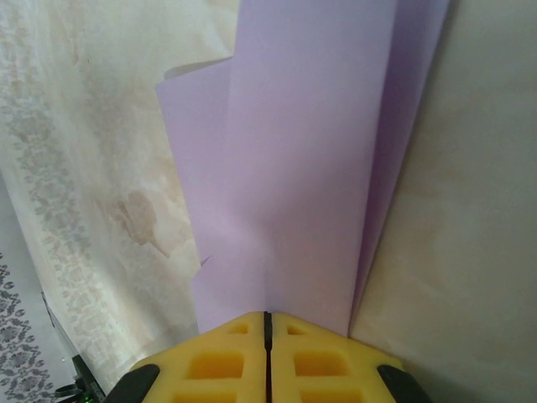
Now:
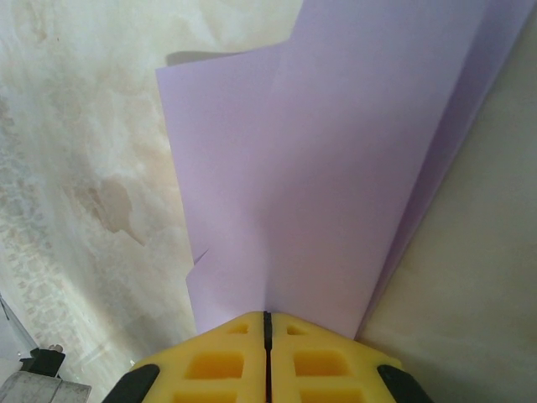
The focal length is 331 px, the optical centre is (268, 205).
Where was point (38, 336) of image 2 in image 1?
[79, 343]
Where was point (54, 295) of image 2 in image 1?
[94, 304]
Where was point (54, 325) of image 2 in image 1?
[93, 333]
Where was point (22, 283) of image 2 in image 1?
[65, 292]
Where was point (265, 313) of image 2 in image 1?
on the gripper
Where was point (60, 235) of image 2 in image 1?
[96, 247]
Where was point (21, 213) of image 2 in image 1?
[64, 226]
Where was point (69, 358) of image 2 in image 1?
[106, 367]
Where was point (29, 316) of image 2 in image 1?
[72, 324]
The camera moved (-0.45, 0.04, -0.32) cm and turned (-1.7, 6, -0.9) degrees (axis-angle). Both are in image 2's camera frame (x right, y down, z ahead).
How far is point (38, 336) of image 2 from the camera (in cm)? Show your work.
In image 1: (79, 343)
Lens distortion: small
With the camera's turn undone = (79, 343) rotated by (1.7, -6, 0.9) degrees = (30, 337)
Shift in x = 30 − 38 = -8 px, too small to triangulate
Depth by eye ≈ 42.0 cm
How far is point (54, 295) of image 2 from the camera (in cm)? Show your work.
In image 1: (94, 304)
Lens distortion: small
With the camera's turn undone = (94, 304) rotated by (1.7, -6, 0.9) degrees = (47, 296)
Shift in x = 47 − 54 = -7 px, too small to triangulate
Depth by eye ≈ 27.8 cm
